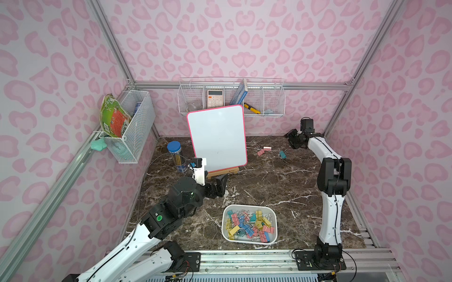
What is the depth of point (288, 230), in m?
0.83
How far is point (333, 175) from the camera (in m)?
0.62
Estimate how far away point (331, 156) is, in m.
0.65
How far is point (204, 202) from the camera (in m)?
0.93
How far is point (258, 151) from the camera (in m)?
1.12
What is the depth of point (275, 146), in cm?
117.0
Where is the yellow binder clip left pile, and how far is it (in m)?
(232, 230), 0.779 m
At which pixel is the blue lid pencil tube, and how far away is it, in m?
(174, 148), 0.905 m
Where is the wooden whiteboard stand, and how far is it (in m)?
(234, 170), 0.990 m
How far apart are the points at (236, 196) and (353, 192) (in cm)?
68.0
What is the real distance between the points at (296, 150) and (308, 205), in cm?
37.3
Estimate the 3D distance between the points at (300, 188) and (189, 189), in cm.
70.7
